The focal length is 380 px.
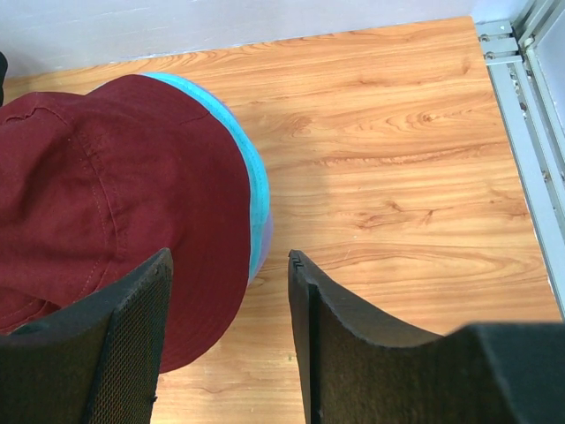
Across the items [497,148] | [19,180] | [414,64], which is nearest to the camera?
[19,180]

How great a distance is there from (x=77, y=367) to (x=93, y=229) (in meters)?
0.155

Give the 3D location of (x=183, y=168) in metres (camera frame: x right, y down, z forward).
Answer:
(-0.061, -0.027, 0.227)

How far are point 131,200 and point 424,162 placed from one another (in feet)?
1.197

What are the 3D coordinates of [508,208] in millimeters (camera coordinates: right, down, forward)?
(246, -4, 439)

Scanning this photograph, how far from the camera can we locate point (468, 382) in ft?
0.122

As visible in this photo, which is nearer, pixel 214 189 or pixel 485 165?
pixel 214 189

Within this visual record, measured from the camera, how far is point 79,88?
1.772 feet

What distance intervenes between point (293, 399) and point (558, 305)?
28.6 centimetres

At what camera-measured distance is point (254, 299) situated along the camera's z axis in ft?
1.383

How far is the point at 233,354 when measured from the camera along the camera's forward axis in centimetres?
40.4

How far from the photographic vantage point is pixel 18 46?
1.646ft

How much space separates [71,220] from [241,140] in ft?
0.492

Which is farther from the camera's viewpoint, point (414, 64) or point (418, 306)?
point (414, 64)

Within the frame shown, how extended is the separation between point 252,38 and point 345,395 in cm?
54.4

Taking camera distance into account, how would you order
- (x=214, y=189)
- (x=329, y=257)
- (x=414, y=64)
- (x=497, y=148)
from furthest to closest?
(x=414, y=64)
(x=497, y=148)
(x=329, y=257)
(x=214, y=189)

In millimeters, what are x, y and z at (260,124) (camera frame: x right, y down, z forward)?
(-30, -114, 497)

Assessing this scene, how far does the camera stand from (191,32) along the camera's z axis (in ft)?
1.685

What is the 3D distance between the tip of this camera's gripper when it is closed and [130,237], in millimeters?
84

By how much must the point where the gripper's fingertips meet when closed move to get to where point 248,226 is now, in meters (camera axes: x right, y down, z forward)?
(-0.007, -0.007, 0.147)

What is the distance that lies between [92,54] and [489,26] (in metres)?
0.560

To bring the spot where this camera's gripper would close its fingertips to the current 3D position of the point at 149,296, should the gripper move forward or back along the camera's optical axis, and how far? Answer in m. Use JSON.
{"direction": "back", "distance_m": 0.042}

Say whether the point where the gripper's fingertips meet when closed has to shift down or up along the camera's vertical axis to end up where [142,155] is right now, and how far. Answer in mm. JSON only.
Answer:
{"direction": "up", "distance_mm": 51}

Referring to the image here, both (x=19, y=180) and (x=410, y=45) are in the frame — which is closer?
(x=19, y=180)

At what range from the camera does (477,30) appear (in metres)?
0.532

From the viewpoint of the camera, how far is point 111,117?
0.683 feet

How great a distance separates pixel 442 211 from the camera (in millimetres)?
442
